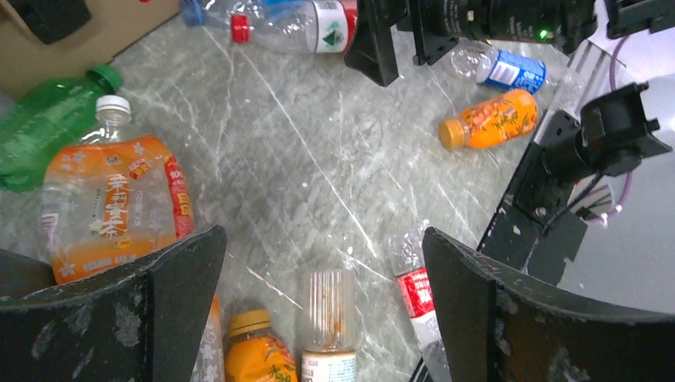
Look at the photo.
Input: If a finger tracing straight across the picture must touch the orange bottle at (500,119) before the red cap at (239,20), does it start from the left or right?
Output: Right.
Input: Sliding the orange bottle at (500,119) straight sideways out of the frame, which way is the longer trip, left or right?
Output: Left.
